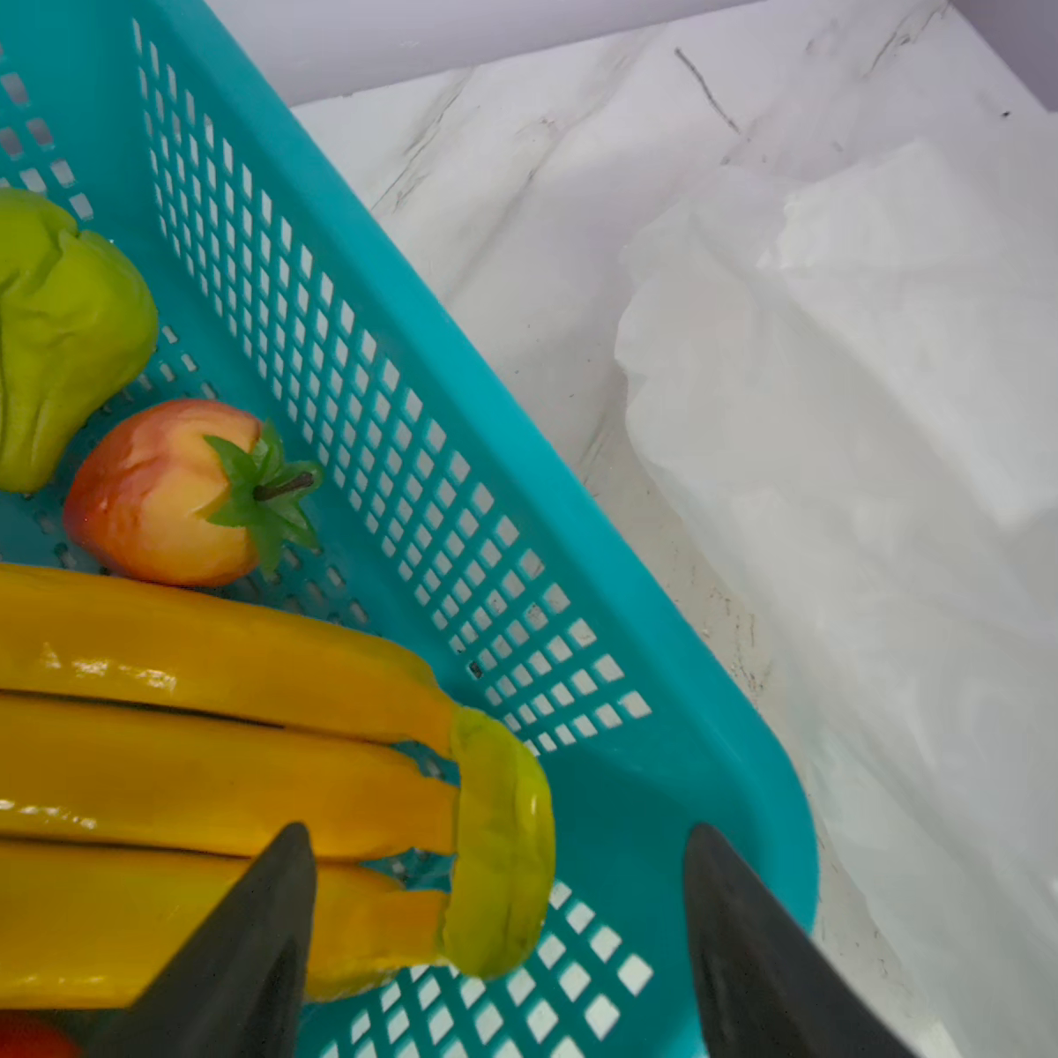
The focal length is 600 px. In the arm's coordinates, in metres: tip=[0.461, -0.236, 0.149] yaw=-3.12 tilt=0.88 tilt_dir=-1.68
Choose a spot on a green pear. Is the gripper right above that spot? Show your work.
Green pear: pixel (32, 328)
Going straight down, the gripper lands at: (483, 854)
Gap right in the image ≈ -0.139 m
Gap up in the image ≈ 0.139 m
Image right, in the arm's axes = (cos(yaw), sin(yaw)) = (cos(-3.12), sin(-3.12)) = (-1.000, -0.022)
Image up, in the arm's axes = (-sin(yaw), cos(yaw)) = (0.022, -1.000)
Move = gap right * image right + gap up * image up = -0.139 * (-1.000, -0.022) + 0.139 * (0.022, -1.000) = (0.142, -0.136) m
New position = tip + move = (0.461, -0.236) + (0.142, -0.136) = (0.603, -0.372) m
Length of the move = sqrt(0.142^2 + (-0.136)^2) = 0.197 m
Lined up (within 0.02 m)? 0.197 >= 0.02, so no
